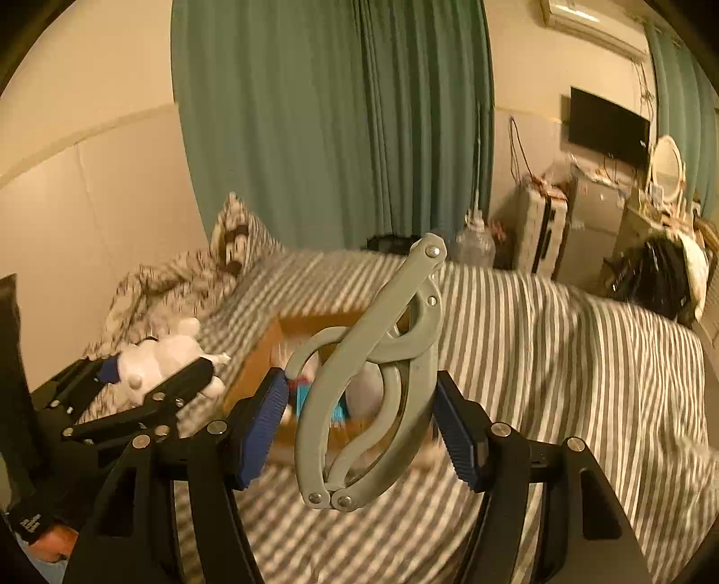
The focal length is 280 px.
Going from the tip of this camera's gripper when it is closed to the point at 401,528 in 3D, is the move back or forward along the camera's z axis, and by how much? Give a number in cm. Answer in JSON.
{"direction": "forward", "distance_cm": 8.6}

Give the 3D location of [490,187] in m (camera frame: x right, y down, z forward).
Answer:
(0.993, -0.858, 1.793)

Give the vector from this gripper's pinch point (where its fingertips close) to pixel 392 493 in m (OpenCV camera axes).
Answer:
(0.036, 0.172, 0.119)

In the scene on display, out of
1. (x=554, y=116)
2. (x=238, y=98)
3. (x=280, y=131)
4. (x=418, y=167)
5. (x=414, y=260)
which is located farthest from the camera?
(x=418, y=167)

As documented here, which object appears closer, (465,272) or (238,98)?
(465,272)

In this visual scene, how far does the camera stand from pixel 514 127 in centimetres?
144.4

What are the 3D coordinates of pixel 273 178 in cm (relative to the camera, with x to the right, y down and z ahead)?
(-36.5, -52.5, 106.3)

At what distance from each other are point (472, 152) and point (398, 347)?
215.9 cm

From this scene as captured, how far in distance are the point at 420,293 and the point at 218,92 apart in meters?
1.055

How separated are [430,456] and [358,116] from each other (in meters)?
2.050

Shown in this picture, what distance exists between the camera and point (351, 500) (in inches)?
3.73

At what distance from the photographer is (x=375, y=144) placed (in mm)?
1899

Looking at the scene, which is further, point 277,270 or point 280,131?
point 280,131

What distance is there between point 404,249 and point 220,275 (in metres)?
1.765

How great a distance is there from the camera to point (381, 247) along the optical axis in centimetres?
216.1

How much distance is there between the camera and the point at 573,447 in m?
0.060

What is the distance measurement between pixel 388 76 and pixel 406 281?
7.379 feet

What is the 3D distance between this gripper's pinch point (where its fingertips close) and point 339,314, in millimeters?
255

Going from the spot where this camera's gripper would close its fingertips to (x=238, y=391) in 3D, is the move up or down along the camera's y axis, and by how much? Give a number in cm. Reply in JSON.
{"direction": "down", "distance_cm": 6.5}

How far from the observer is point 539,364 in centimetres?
35.9

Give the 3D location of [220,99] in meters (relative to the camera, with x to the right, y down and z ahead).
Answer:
(-0.489, -0.717, 0.694)

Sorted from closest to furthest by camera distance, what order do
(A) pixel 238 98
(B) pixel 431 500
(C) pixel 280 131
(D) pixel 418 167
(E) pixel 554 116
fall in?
(B) pixel 431 500
(A) pixel 238 98
(C) pixel 280 131
(E) pixel 554 116
(D) pixel 418 167

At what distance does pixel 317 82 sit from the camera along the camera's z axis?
44.15 inches

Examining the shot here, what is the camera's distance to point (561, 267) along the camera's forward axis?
1.471 meters

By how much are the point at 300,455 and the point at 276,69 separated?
1332 millimetres

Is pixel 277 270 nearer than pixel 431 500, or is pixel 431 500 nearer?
pixel 431 500

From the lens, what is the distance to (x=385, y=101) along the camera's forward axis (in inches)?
67.14
